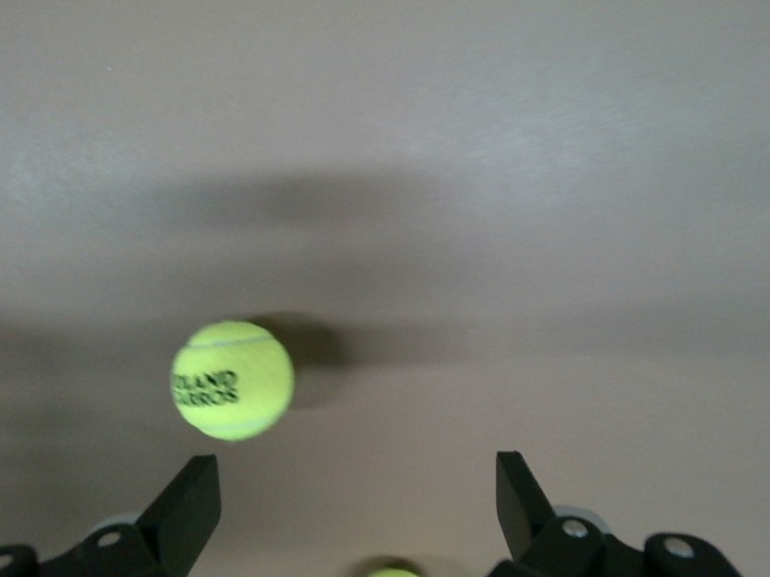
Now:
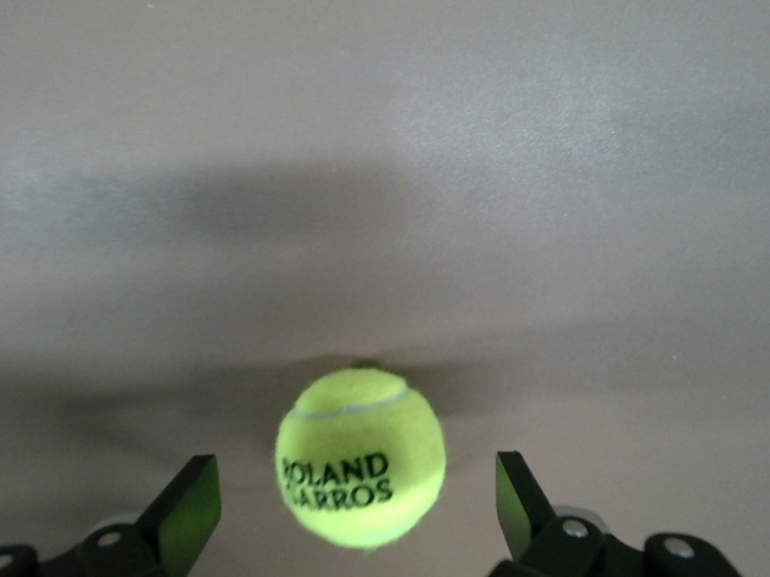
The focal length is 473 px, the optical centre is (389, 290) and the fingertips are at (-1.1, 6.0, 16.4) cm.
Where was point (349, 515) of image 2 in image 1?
[210, 411]
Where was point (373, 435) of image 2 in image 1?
[228, 360]
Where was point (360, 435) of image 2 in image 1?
[218, 359]
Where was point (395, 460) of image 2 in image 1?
[241, 377]
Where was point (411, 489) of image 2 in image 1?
[252, 398]
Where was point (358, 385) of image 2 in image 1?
[229, 330]
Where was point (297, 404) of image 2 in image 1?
[188, 340]
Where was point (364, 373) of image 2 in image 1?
[239, 323]
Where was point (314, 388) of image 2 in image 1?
[203, 331]
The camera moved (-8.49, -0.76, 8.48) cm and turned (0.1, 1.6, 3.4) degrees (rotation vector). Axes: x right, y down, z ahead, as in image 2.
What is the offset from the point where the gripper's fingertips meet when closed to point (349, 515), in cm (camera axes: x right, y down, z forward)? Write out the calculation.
Same point in image 1: (210, 411)
Lens distortion: small
Corrected for the turn = (210, 411) rotated by (-0.1, -1.6, -3.4) degrees = (202, 424)
Disparity in x = 202 - 349 = -147 px
Pixels from centre = 202 - 389 = -187 px
Depth = (focal length * move right - pixels from centre * move ahead) / disparity = (473 * (-8.49) - (-187) * 8.48) / (-147) = (-4015.77 - (-1585.76)) / (-147) = -2430.01 / (-147) = 16.5 cm
Right of the camera = (x - centre x) * depth / focal length = (349 - 389) * 16.5 / 473 = -1.4 cm
Down from the camera = (y - centre y) * depth / focal length = (515 - 290) * 16.5 / 473 = 7.8 cm
Offset = (right, down, depth) - fingertips = (-1.4, 7.8, 16.5) - (-1.1, 6.0, 16.4) = (-0.3, 1.8, 0.1) cm
Would the fingertips close on that exact spot? no
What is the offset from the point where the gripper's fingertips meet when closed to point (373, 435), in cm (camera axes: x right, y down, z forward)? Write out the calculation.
Same point in image 1: (228, 360)
Lens distortion: small
Corrected for the turn = (228, 360) rotated by (-0.1, -1.6, -3.4) degrees = (218, 371)
Disparity in x = 218 - 373 = -155 px
Pixels from centre = 218 - 389 = -171 px
Depth = (focal length * move right - pixels from centre * move ahead) / disparity = (473 * (-8.49) - (-171) * 8.48) / (-155) = (-4015.77 - (-1450.08)) / (-155) = -2565.69 / (-155) = 16.6 cm
Right of the camera = (x - centre x) * depth / focal length = (373 - 389) * 16.6 / 473 = -0.6 cm
Down from the camera = (y - centre y) * depth / focal length = (435 - 290) * 16.6 / 473 = 5.1 cm
Offset = (right, down, depth) - fingertips = (-0.6, 5.1, 16.6) - (-1.1, 6.0, 16.4) = (0.5, -0.9, 0.2) cm
Would the fingertips close on that exact spot? yes
